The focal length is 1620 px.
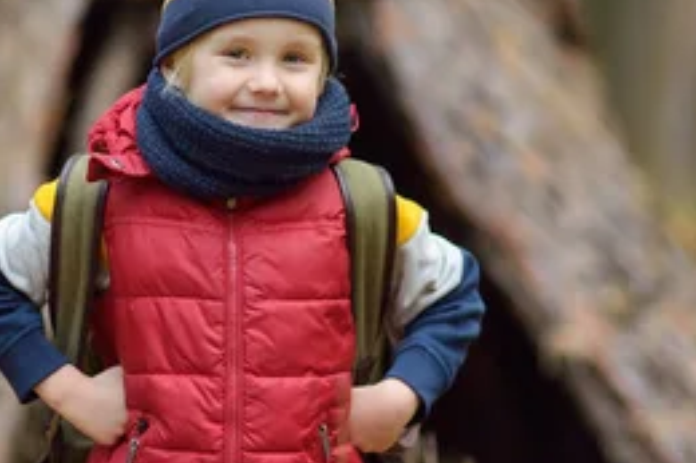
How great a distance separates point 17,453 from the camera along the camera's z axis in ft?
16.7

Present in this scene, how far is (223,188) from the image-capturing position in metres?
2.46

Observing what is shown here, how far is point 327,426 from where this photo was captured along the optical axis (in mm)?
2561

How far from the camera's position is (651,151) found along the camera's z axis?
39.6 feet

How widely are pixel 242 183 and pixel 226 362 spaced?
28cm

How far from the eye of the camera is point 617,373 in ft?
17.0

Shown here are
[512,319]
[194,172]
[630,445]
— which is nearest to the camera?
[194,172]

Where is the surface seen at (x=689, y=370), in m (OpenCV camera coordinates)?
(1.10, 0.45, 5.34)

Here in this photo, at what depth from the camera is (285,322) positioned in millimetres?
2509

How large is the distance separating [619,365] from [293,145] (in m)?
2.97

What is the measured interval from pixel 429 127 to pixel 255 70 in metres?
3.06

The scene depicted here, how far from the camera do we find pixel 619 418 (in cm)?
514

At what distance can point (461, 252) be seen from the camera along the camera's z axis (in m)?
2.72

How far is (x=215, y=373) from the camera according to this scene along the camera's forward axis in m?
2.49

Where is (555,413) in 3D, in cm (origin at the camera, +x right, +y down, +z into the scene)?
(86, 75, 684)

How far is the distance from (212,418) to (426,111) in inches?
125

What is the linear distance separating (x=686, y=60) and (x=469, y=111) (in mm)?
20512

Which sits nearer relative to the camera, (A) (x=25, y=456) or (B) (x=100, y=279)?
(B) (x=100, y=279)

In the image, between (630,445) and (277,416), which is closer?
(277,416)

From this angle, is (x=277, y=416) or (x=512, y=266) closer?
(x=277, y=416)

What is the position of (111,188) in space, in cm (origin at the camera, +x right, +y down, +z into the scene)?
(-37, -7, 254)

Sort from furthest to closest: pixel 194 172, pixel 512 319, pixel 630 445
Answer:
pixel 512 319 > pixel 630 445 > pixel 194 172

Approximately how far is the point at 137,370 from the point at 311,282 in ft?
0.99
